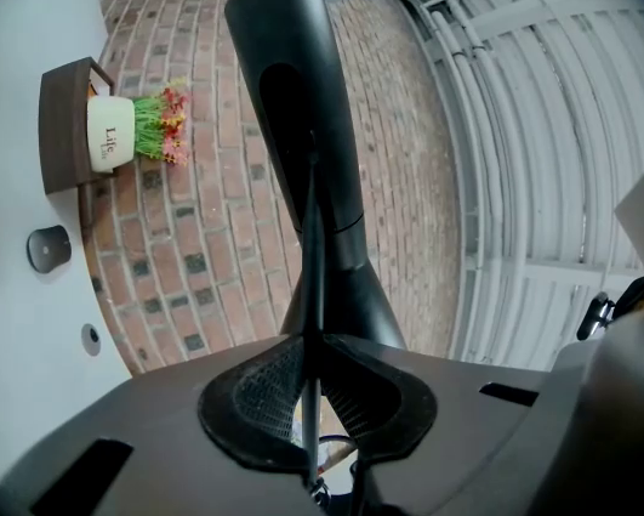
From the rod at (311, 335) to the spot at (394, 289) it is 0.695 meters.
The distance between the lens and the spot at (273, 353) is 0.081 meters.
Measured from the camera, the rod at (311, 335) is 0.105 meters away.
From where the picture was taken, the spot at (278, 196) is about 0.415 meters away.
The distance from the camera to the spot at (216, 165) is 0.326 meters.
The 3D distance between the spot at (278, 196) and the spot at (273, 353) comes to 0.394 meters.
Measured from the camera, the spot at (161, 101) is 0.177 meters away.
